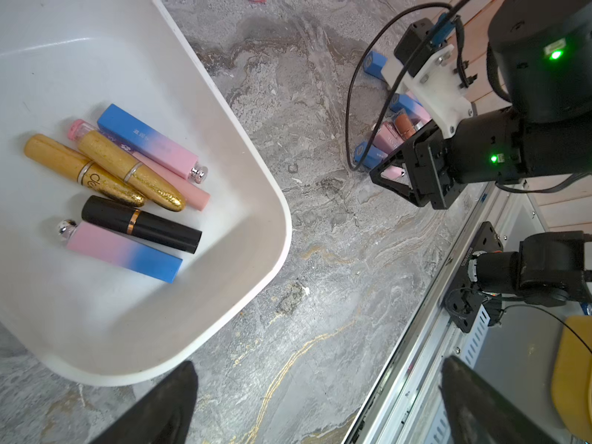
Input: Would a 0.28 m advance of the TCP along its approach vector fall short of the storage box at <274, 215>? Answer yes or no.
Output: no
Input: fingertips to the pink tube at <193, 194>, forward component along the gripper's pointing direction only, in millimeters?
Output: Roughly 141 mm.
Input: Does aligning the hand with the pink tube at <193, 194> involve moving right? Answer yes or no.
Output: no
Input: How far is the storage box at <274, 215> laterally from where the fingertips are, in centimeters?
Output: Roughly 3.8 cm to the left.
